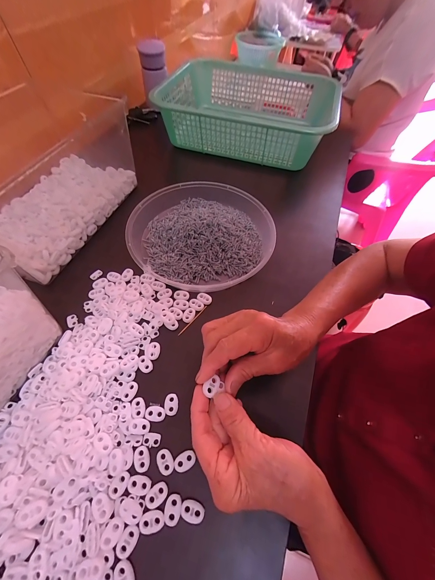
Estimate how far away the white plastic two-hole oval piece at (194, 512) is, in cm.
22.1
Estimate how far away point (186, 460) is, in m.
0.239
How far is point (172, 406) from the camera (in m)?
0.266
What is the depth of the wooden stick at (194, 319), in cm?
32.8
